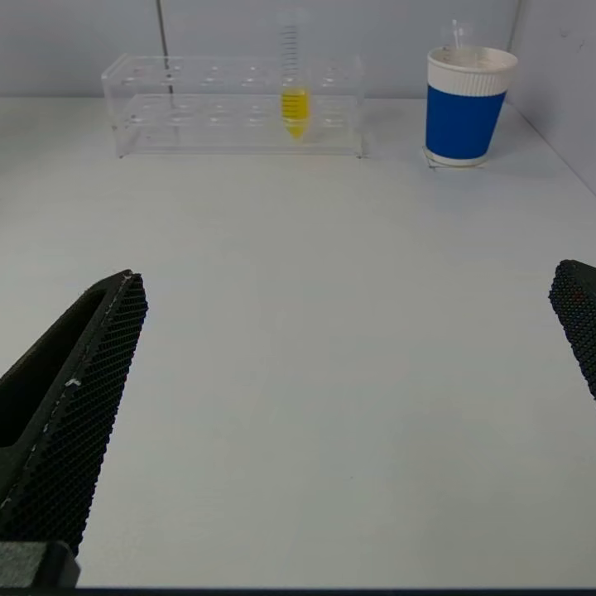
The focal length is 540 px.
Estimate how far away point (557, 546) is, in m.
0.218
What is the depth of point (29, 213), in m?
0.428
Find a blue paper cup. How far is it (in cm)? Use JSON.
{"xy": [470, 71], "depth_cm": 44.1}
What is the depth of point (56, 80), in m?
0.649
